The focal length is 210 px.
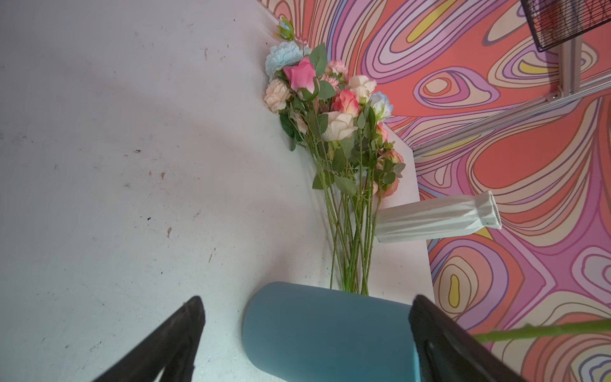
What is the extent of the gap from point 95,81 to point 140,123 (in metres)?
0.05

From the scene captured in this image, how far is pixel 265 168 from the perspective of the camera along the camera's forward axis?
0.36 m

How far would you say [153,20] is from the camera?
0.967 ft

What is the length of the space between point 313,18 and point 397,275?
0.64 metres

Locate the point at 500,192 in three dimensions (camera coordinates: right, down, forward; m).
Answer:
(0.624, 0.014, 0.686)

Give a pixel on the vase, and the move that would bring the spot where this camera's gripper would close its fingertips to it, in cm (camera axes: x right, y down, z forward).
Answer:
(326, 331), offset (1.9, 7.5, 10.4)

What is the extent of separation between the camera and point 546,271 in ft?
1.85

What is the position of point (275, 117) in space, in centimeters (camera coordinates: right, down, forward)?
(-5.9, -12.4, 40.6)

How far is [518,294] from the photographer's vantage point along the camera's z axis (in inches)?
23.13

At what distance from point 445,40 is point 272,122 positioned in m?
0.51

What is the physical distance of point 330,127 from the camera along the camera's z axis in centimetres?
40.6

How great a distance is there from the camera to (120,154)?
0.23m

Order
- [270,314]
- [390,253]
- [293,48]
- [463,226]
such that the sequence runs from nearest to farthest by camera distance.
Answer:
[270,314] → [293,48] → [463,226] → [390,253]

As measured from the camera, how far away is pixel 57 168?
19.9cm

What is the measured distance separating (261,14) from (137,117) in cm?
34.7

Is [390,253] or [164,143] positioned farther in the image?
[390,253]

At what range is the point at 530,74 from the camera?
61.0 cm

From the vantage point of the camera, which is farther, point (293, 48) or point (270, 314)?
point (293, 48)
